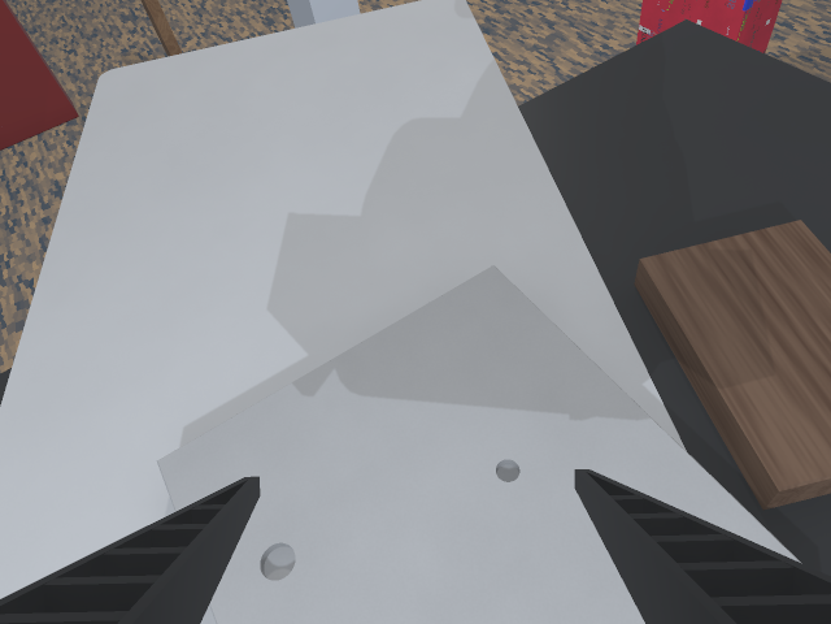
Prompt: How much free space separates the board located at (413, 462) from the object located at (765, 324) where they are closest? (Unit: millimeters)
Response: 10 mm

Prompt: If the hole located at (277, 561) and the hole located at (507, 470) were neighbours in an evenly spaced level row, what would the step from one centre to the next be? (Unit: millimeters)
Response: 74 mm

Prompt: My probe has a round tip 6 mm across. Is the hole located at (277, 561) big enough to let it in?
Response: yes

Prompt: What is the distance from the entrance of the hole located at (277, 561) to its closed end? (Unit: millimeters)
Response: 4 mm

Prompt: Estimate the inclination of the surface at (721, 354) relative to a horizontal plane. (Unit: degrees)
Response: 0°

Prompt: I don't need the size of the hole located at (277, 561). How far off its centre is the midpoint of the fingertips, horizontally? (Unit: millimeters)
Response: 47 mm

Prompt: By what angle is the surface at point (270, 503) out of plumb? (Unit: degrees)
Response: 90°

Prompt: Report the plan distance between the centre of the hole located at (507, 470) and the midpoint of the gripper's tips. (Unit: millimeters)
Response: 28 mm

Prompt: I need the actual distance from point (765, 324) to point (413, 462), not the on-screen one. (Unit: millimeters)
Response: 126 mm

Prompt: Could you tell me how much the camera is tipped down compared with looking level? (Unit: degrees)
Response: 51°

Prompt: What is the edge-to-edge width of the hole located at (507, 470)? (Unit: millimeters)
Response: 7 mm

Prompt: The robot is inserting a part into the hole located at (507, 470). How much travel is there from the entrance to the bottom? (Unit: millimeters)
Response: 4 mm

